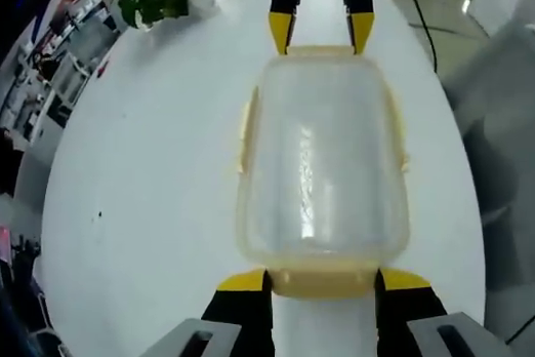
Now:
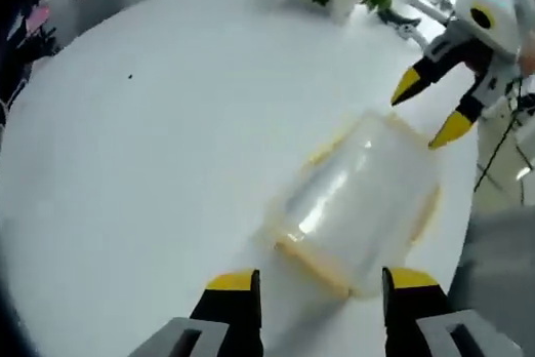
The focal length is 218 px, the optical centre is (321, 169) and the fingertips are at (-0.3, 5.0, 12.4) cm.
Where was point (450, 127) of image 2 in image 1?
[358, 26]
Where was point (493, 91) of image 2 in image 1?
out of view
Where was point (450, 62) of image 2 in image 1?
out of view
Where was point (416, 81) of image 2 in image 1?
[290, 20]
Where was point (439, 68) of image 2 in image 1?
out of view
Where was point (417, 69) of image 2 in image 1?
[278, 9]
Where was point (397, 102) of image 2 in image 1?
[286, 48]
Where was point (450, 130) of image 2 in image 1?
[360, 29]
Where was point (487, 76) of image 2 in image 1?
out of view
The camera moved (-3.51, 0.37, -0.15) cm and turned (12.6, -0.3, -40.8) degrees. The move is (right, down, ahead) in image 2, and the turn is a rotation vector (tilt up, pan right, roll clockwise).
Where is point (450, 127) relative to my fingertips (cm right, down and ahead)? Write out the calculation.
Same point in image 1: (358, 26)
Lens distortion: too large to triangulate
Depth ~ 18.4 cm
Right of the camera ~ 12.7 cm
Down from the camera ~ -4.1 cm
Offset = (right, down, depth) - fingertips = (12.7, -4.1, 18.4) - (-0.3, 5.0, 12.4) = (13.0, -9.1, 6.0) cm
Between the fingers? no
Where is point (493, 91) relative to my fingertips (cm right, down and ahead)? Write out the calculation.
Same point in image 1: out of view, so can't triangulate
Depth ~ 15.1 cm
Right of the camera ~ 16.7 cm
Down from the camera ~ -7.5 cm
Offset = (right, down, depth) - fingertips = (16.7, -7.5, 15.1) - (-0.3, 5.0, 12.4) = (17.0, -12.5, 2.7) cm
Between the fingers? no
